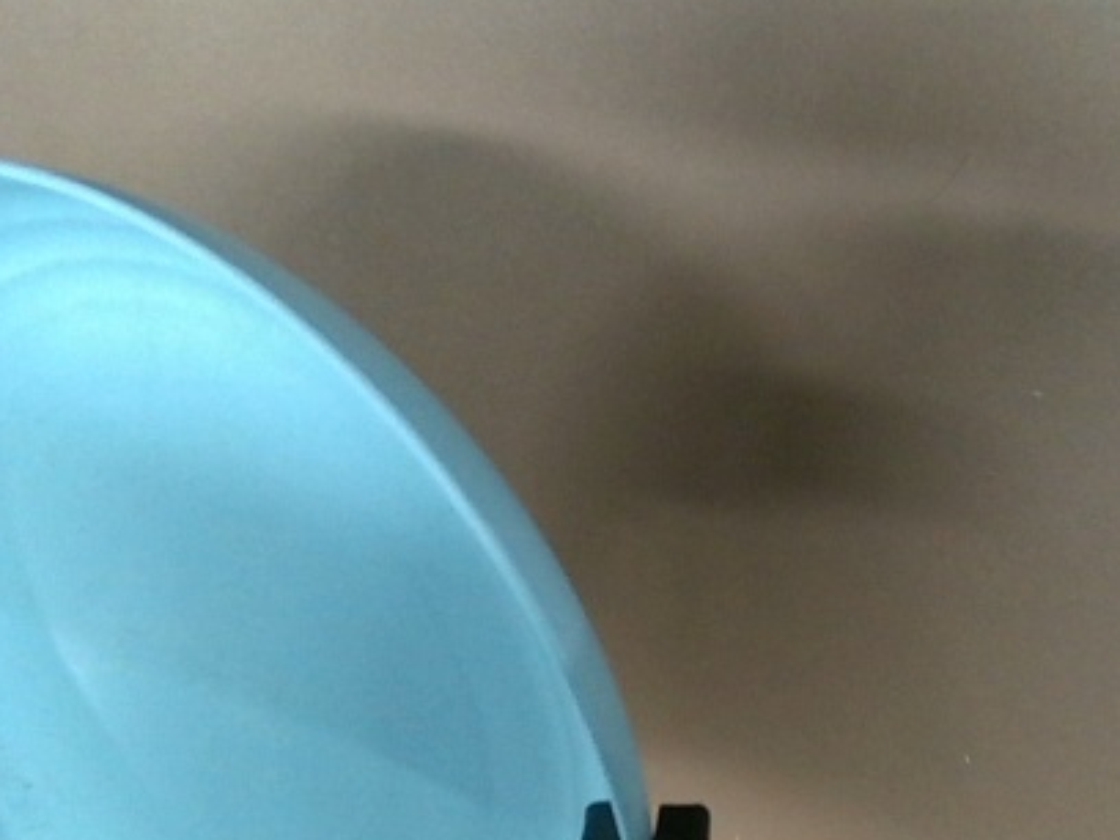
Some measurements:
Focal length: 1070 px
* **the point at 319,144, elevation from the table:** 0.0 cm
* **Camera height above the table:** 26.3 cm
